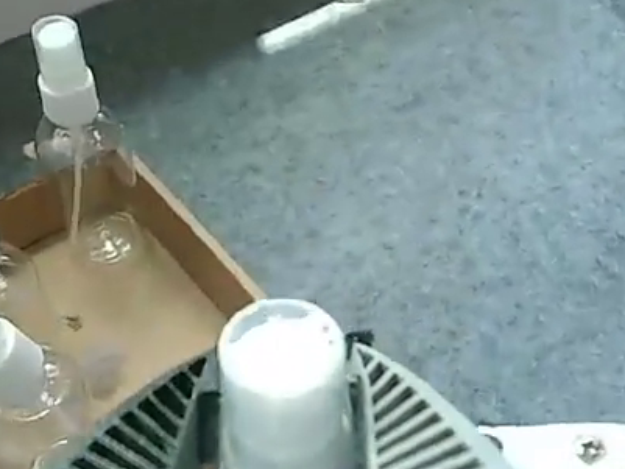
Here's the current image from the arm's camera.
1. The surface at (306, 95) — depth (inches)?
Its depth is about 18.3in.
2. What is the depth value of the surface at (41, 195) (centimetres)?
Approximately 35.6cm.
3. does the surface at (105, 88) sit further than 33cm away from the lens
yes
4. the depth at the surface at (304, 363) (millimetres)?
I'd say 119mm.
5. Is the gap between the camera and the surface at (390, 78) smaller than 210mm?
no
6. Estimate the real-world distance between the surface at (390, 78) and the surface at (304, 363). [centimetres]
39.0cm or so.
